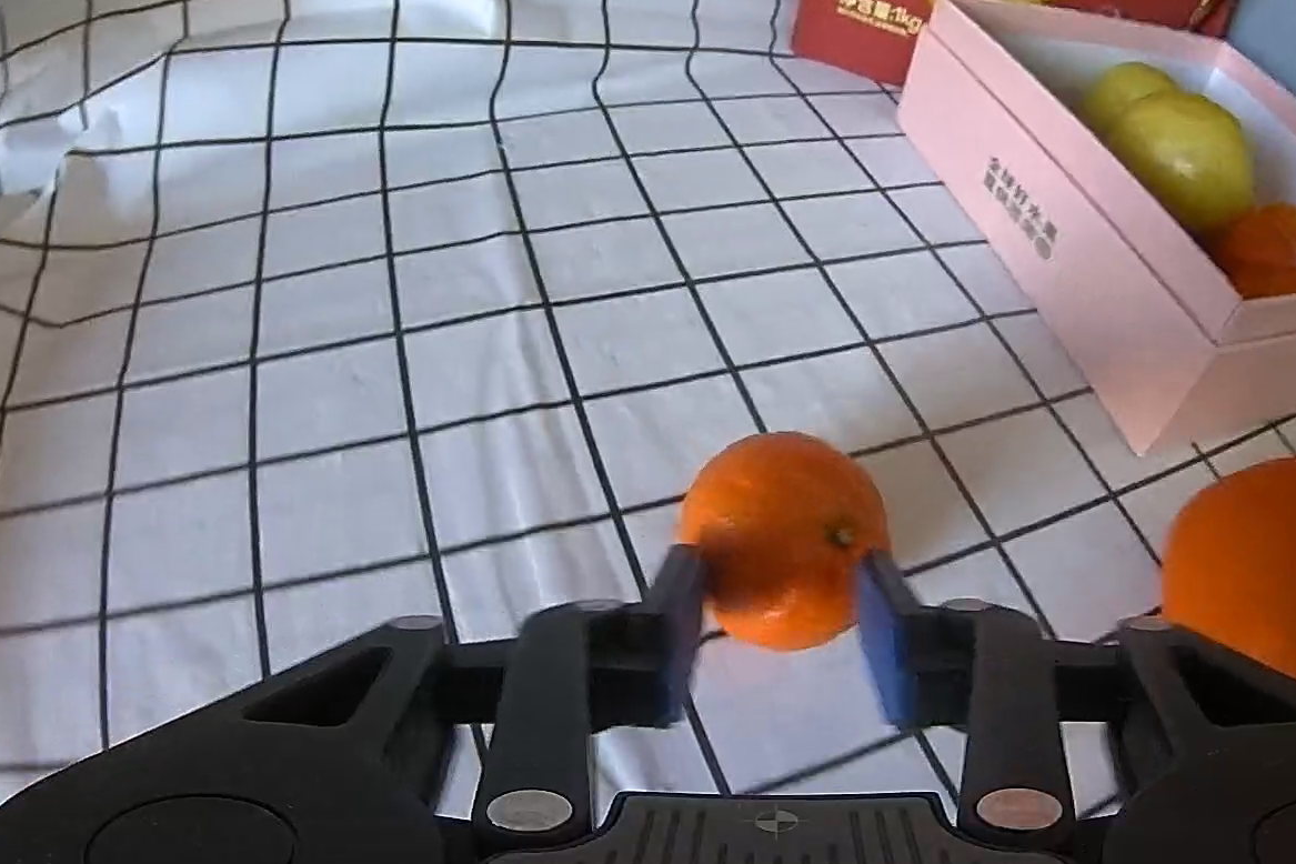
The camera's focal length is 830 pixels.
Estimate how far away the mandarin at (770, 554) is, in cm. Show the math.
Actual size ~ 4.1 cm
Edge pixels: (731, 635), (826, 443)
Size in the image = sqrt((826 - 731)**2 + (635 - 443)**2) = 214 px
Distance from the camera = focal length * actual size / size in the image = 830 * 4.1 / 214 = 15.9 cm
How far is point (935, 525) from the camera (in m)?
0.221
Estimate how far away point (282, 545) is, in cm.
17.9
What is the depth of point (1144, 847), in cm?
5.4
